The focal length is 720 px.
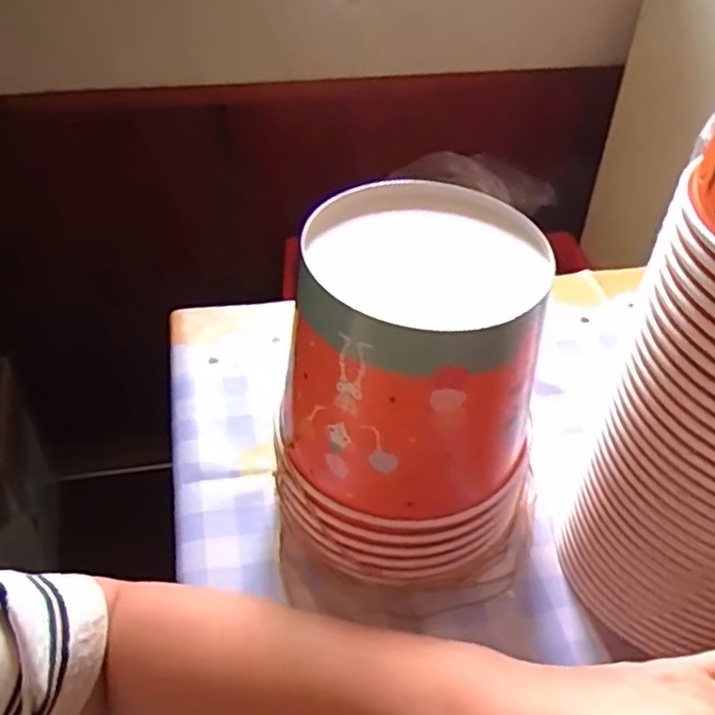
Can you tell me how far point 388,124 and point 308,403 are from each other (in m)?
0.752

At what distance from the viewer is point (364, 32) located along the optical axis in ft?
3.480

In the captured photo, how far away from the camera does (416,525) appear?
0.409 metres

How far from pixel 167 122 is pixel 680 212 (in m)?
0.746

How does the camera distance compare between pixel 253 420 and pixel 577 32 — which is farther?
pixel 577 32

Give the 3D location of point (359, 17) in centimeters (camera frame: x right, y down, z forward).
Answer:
(0.3, -47.7, 100.9)

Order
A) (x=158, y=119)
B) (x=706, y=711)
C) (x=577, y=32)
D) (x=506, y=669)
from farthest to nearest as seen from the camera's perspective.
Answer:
(x=577, y=32)
(x=158, y=119)
(x=506, y=669)
(x=706, y=711)

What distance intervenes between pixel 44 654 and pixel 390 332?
201 mm

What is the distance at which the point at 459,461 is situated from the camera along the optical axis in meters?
0.388

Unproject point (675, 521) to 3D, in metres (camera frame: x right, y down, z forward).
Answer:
(0.175, 0.090, 0.396)

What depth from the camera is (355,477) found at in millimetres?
398

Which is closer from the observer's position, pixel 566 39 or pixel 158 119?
pixel 158 119

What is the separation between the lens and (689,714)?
23.2 centimetres

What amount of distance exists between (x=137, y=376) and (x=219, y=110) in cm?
44.3

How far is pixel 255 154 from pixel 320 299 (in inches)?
28.95

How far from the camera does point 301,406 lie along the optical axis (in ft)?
1.310

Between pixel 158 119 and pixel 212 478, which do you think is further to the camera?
pixel 158 119

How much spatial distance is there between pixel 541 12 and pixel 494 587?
3.516 ft

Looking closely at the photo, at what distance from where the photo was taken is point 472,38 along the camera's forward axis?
1201mm

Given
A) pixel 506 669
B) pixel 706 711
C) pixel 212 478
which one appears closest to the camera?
pixel 706 711

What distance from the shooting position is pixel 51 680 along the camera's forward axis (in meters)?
0.296

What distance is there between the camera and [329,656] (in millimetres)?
288

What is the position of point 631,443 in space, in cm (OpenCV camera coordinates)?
(14.6, 4.6, 38.4)
